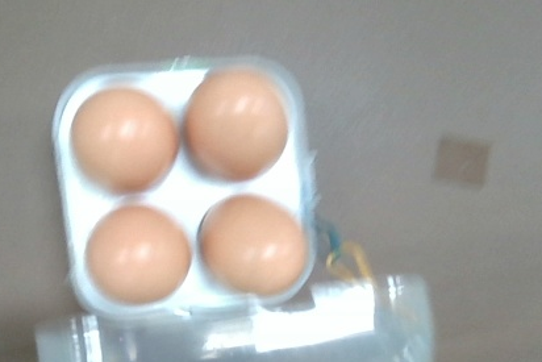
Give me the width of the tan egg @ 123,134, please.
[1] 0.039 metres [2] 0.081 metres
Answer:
[1]
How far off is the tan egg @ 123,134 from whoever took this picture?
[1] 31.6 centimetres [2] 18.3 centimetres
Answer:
[2]
